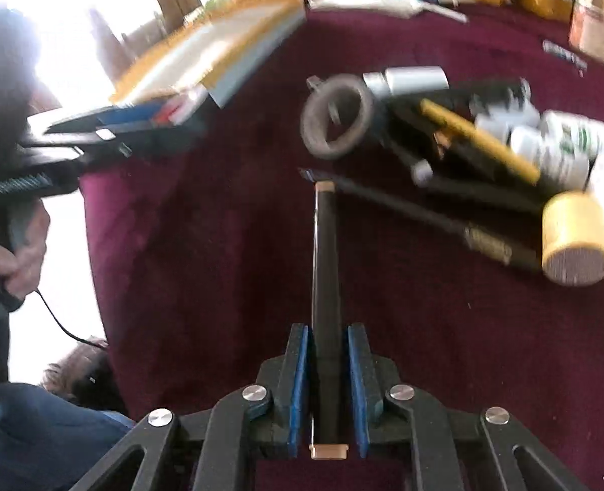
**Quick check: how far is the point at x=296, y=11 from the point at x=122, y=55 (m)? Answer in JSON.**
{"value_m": 2.958}

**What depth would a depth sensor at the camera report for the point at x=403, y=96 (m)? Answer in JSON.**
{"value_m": 0.179}

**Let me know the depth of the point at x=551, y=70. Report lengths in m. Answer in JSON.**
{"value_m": 0.214}

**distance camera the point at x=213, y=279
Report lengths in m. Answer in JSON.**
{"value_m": 0.177}

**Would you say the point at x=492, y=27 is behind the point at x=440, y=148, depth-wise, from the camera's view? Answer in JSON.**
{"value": true}

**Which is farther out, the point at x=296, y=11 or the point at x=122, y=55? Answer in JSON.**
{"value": "point at x=122, y=55"}

